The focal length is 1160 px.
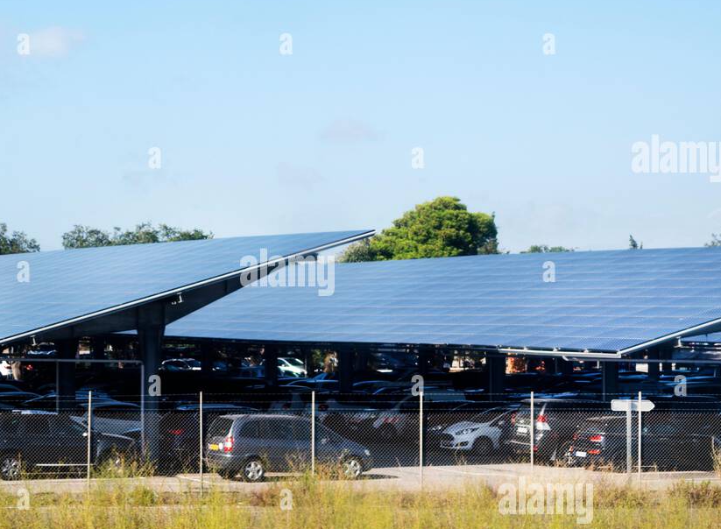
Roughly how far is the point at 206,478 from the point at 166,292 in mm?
5285

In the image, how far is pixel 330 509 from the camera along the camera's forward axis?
14.9 meters

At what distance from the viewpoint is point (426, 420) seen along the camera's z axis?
32.3 metres

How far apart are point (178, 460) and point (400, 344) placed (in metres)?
10.9

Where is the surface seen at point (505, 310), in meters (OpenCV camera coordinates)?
(4.47, 1.43, 36.20)

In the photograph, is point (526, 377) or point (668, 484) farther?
point (526, 377)

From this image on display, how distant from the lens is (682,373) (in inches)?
2417

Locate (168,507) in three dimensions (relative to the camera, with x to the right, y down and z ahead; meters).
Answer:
(-2.54, 3.22, 15.11)

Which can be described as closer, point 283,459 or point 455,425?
point 283,459

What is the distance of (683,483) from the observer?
22434 mm

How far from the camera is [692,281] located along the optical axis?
3393 centimetres

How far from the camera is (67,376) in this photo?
3203cm

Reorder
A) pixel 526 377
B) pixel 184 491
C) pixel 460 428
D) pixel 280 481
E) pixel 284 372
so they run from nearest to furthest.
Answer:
pixel 184 491 → pixel 280 481 → pixel 460 428 → pixel 526 377 → pixel 284 372

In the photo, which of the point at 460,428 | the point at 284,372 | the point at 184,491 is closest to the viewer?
the point at 184,491

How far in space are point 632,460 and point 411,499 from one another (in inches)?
468

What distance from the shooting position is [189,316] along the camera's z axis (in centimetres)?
5194

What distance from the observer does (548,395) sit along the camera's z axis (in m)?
37.2

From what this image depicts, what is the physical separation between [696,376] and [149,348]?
37.1 metres

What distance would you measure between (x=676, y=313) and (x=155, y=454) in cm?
1374

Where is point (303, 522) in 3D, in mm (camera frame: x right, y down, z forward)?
(-717, 3264, 14515)

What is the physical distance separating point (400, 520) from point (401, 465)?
46.5 ft

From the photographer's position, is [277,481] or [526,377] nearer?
[277,481]

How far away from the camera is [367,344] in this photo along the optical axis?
123ft
